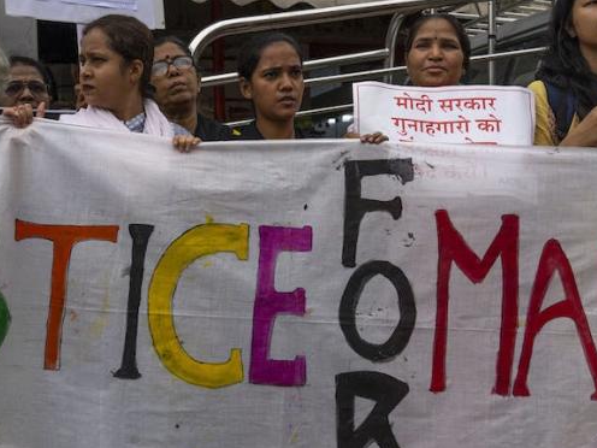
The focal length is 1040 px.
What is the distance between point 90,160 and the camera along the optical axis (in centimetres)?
292

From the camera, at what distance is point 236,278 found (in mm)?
2973

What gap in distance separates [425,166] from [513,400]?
0.72 metres

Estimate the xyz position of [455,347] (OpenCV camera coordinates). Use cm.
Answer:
(45, 36, 304)

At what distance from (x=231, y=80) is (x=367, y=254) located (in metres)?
2.24

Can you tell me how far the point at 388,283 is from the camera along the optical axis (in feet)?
9.93

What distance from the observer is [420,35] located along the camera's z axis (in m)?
3.51

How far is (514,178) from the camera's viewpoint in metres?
3.08

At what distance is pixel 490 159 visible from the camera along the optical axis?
3089mm

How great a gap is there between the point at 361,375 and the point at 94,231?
867mm

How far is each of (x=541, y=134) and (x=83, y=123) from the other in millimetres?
1423

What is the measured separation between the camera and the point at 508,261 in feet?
10.1

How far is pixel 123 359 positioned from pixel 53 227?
42cm

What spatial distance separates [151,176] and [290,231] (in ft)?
1.42

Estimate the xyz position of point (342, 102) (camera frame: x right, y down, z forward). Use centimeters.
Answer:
(29, -81, 705)

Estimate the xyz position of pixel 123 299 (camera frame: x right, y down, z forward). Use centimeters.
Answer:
(-50, 21, 291)

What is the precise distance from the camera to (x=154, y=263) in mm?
2937

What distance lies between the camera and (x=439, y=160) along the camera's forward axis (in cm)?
307
